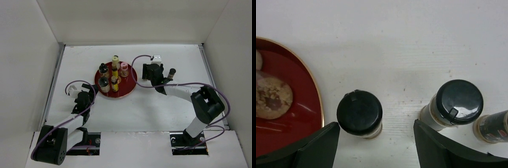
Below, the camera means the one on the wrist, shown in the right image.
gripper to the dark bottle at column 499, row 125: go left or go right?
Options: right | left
right
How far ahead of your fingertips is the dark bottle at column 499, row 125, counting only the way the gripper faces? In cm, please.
1.7 cm
